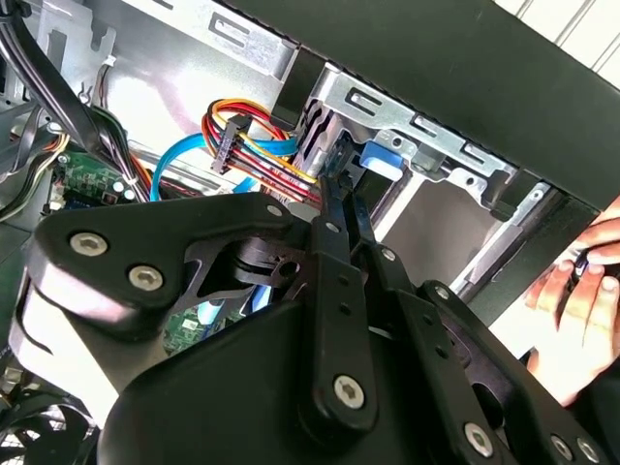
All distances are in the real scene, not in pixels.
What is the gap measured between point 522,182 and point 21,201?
33.9 centimetres

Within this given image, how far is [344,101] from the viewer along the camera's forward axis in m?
0.124

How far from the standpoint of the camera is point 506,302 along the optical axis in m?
0.167

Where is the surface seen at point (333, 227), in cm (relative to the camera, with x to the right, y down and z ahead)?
(0.8, -0.1, 12.3)

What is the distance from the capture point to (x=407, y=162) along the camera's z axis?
0.151 m

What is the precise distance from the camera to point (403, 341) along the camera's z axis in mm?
89

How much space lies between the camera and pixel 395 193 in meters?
0.161

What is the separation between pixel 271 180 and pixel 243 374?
0.098 meters

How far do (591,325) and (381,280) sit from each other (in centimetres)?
34.3

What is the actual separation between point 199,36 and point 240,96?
0.577ft

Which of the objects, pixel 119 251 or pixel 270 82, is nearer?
pixel 119 251

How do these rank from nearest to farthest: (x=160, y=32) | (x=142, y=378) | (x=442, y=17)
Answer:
(x=142, y=378)
(x=442, y=17)
(x=160, y=32)

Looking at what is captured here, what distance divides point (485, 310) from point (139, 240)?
0.149 meters

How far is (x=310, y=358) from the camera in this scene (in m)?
0.070

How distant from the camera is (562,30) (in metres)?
0.272

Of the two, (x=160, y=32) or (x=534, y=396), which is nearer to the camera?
(x=534, y=396)

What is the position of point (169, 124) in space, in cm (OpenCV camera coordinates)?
(-10.7, -8.1, 29.1)

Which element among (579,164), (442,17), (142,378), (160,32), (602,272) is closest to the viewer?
(142,378)

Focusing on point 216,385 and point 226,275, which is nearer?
point 216,385

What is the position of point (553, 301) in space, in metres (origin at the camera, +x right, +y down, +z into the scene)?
(0.235, 0.069, 0.364)

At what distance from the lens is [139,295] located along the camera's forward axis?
0.067 m

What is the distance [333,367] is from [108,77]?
0.936ft

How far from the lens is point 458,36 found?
112 millimetres
